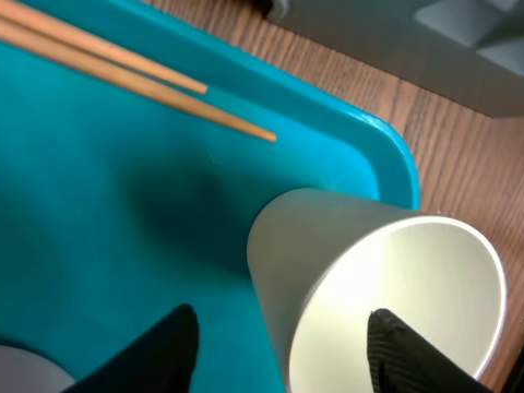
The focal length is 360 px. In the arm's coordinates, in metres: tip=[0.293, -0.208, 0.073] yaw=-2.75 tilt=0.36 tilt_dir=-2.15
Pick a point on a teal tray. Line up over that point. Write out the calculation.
Teal tray: pixel (103, 192)
Going straight down, the gripper lands at: (281, 322)
Offset right in the image ≈ -0.053 m
Offset up in the image ≈ 0.021 m
Image right, in the arm's axes = (cos(yaw), sin(yaw)) = (cos(-2.75), sin(-2.75)) = (-0.924, -0.382)
Image up, in the arm's axes = (-sin(yaw), cos(yaw)) = (0.382, -0.924)
Move = offset right × image right + offset up × image up = -0.053 × (-0.924, -0.382) + 0.021 × (0.382, -0.924) = (0.057, 0.001) m
New position = tip + move = (0.293, -0.208) + (0.057, 0.001) = (0.350, -0.207) m
Length of the move = √(0.057² + 0.001²) = 0.057 m
Lined up before the move (within 0.02 m)? 0.057 ≥ 0.02, so no
